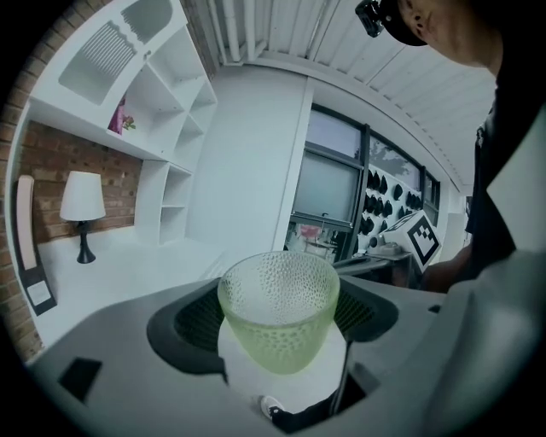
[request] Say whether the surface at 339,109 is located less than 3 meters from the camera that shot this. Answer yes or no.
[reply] yes
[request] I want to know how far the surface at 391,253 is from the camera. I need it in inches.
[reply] 6.0 inches
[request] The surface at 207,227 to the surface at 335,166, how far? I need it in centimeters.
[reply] 159.3 centimeters
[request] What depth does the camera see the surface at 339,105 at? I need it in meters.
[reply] 1.282 meters
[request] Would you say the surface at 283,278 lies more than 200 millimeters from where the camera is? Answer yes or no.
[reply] no
